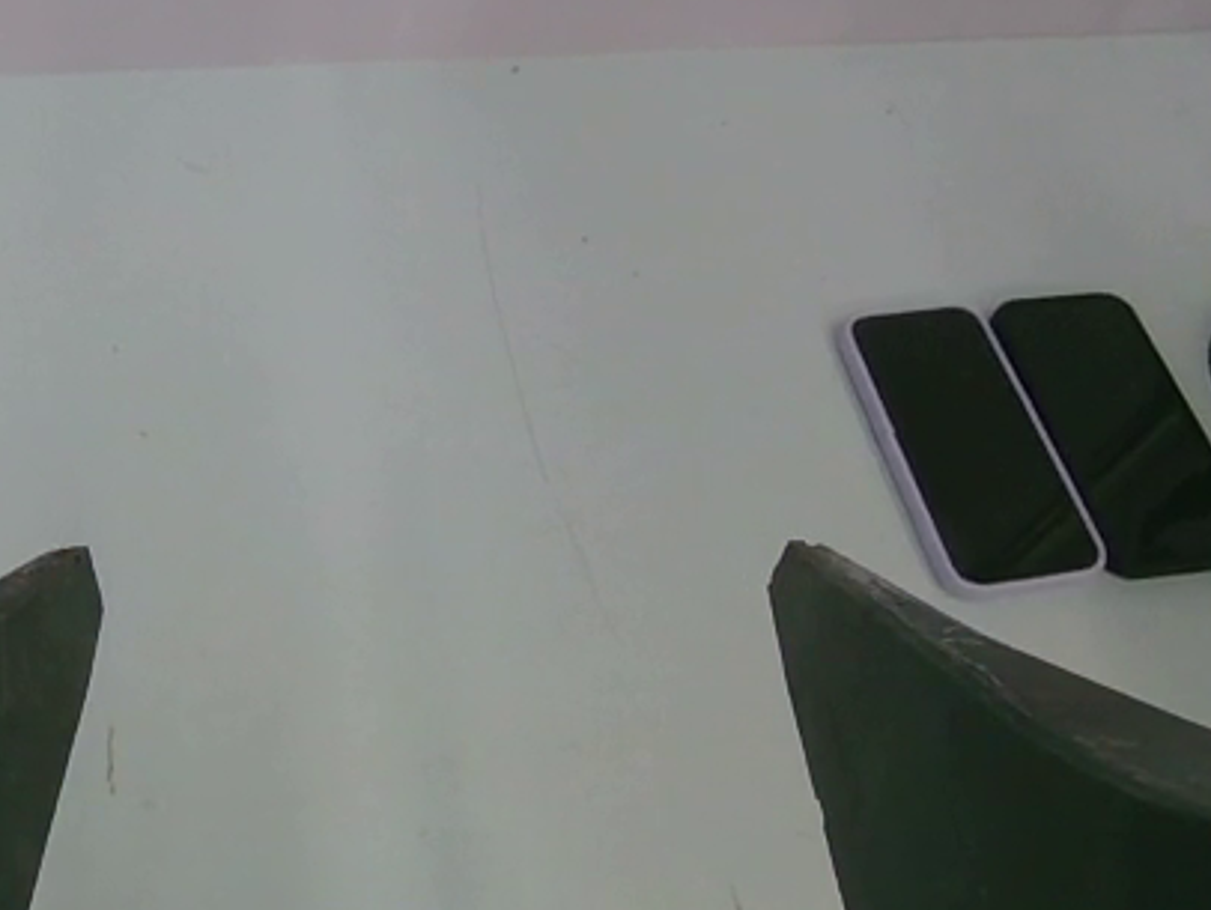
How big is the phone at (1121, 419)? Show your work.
True size: about 15.0 cm
Edge pixels: (1063, 296), (1194, 571)
Size in the image = sqrt((1194 - 1063)^2 + (571 - 296)^2) = 305 px
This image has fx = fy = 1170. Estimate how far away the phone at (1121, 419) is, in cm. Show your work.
Distance from the camera = focal length * true size / size in the image = 1170 * 15.0 / 305 = 57.5 cm
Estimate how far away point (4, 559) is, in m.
0.488
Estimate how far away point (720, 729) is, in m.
0.466
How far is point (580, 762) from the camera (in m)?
0.456
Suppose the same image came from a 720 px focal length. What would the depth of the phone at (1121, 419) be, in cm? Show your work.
Distance from the camera = focal length * true size / size in the image = 720 * 15.0 / 305 = 35.4 cm
